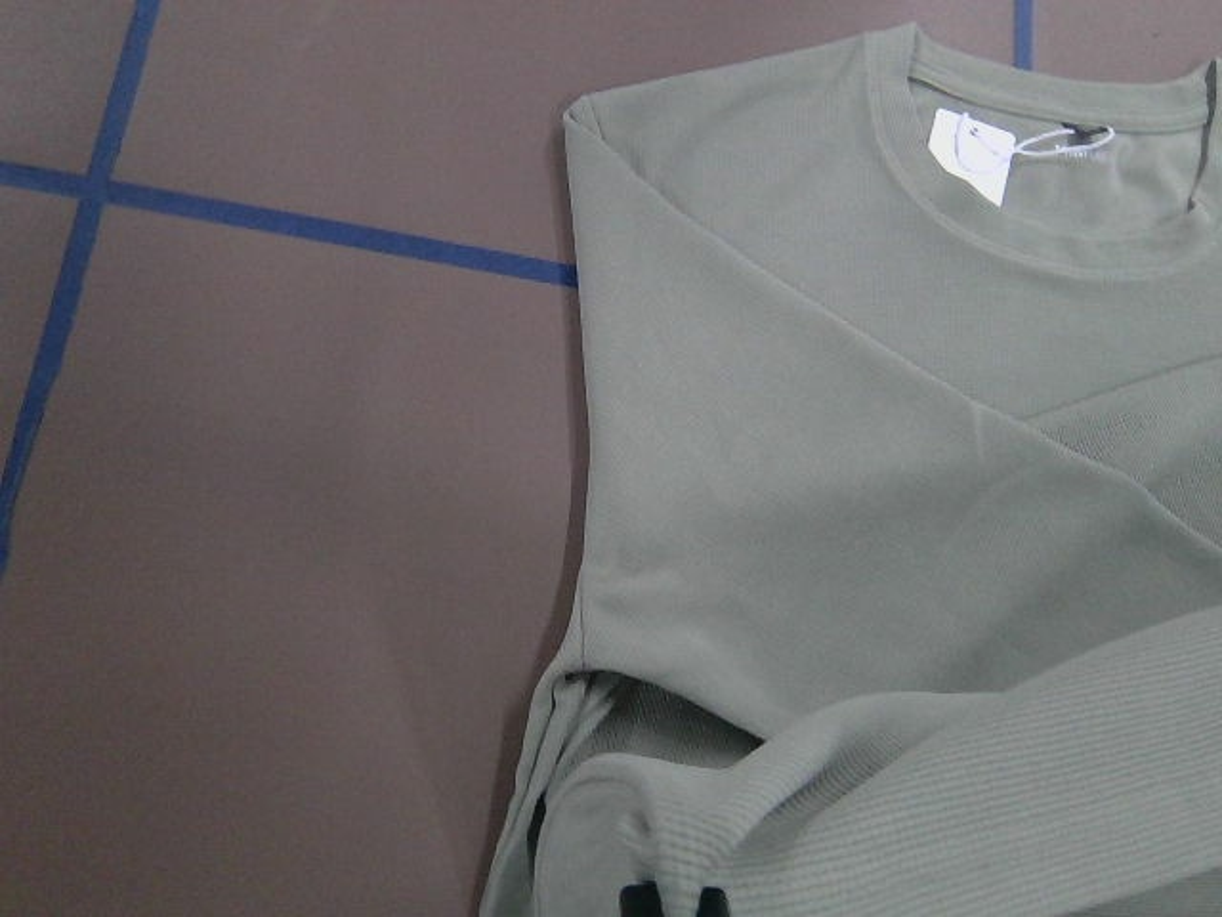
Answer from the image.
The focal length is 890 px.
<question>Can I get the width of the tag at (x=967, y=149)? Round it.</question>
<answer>about 0.04 m</answer>
